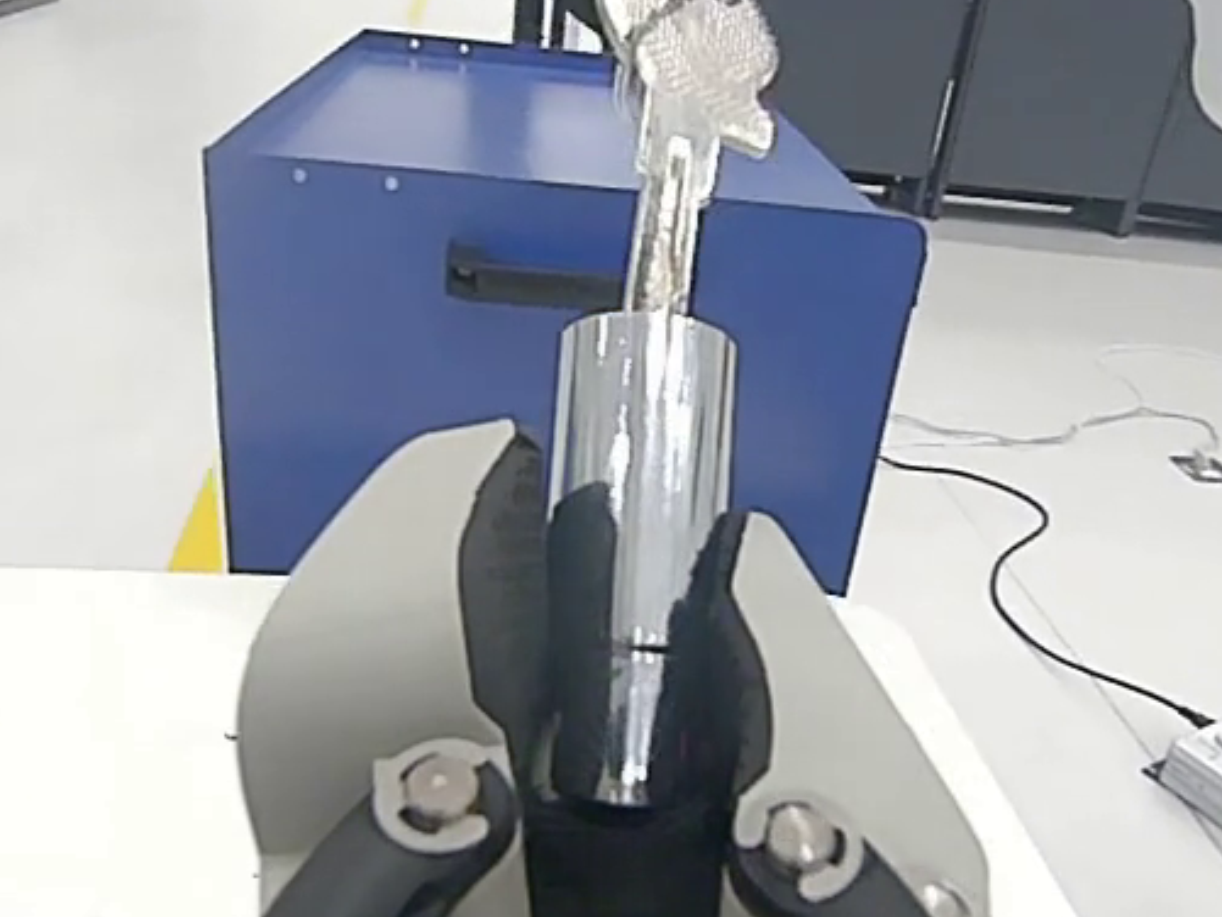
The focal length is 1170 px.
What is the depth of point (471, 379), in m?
0.68
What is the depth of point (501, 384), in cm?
68.6
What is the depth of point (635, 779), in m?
0.11
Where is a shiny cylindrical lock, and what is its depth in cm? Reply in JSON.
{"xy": [640, 449], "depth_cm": 11.7}
